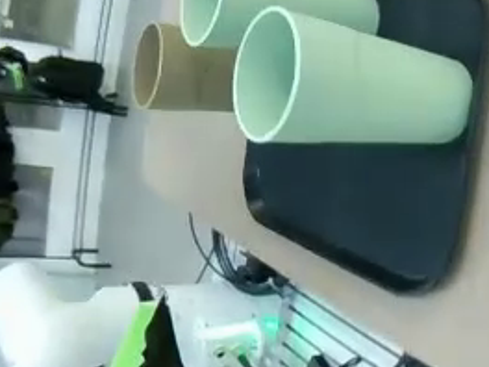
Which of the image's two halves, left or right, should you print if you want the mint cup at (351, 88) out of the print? Left.
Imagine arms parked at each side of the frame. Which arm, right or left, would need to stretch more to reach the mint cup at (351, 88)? Left.
